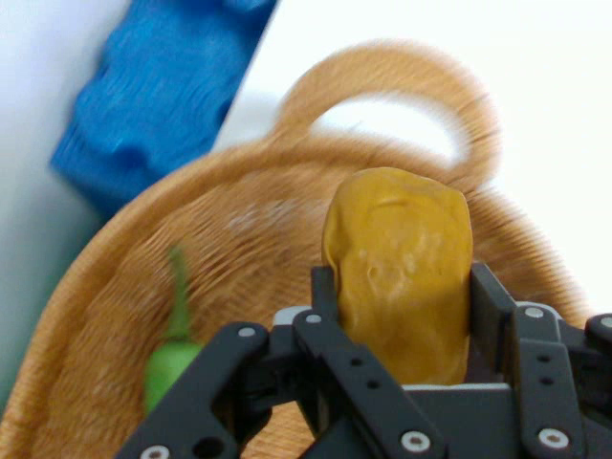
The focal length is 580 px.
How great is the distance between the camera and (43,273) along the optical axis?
0.51m

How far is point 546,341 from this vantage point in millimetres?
128

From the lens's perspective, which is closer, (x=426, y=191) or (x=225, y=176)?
(x=426, y=191)

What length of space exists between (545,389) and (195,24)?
43.6cm

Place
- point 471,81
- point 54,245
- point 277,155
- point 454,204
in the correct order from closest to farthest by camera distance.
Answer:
point 454,204, point 471,81, point 277,155, point 54,245

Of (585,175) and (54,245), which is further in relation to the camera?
(54,245)

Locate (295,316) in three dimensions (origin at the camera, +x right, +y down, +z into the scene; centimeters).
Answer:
(-0.3, 2.3, 14.9)

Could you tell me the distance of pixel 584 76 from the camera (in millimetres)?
406

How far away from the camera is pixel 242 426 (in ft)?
0.45

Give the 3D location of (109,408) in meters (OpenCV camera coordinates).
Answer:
(-0.104, 0.095, 0.308)

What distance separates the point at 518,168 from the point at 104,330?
0.28 metres

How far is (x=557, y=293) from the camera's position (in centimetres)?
28.4

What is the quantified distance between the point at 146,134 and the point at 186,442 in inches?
14.62

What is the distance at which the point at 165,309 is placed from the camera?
1.057ft

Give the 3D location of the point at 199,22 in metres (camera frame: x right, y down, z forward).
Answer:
(-0.087, -0.168, 0.473)

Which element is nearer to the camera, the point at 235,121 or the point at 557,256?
the point at 557,256

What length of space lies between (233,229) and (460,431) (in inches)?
9.18

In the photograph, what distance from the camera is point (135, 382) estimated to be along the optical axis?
317mm

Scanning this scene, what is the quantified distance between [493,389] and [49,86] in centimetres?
42.6

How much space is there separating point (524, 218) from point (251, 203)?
0.14 meters

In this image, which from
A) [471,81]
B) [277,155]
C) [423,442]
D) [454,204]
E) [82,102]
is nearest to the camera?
[423,442]

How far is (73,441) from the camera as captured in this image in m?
0.29

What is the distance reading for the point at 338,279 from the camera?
0.579ft
